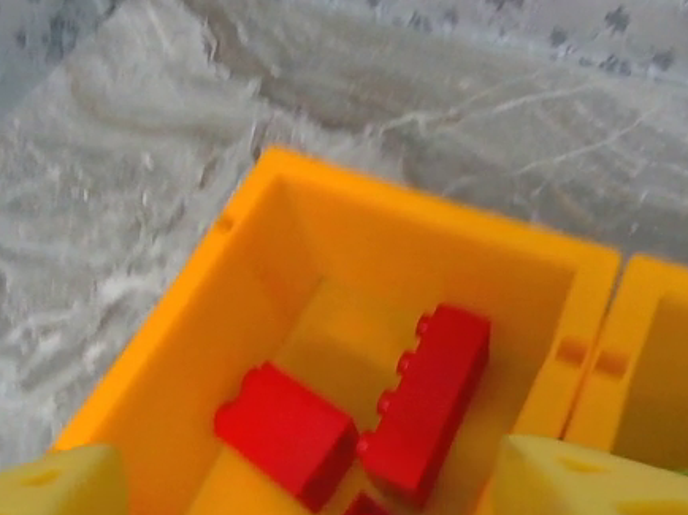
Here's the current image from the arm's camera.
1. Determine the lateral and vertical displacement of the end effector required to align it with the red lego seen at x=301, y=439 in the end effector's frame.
1 mm left, 76 mm down
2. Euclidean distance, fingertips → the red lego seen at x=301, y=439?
115 mm
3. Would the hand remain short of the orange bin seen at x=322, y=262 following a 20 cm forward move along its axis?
No
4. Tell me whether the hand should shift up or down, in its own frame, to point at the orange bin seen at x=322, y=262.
Down
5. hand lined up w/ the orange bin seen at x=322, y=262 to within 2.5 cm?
No
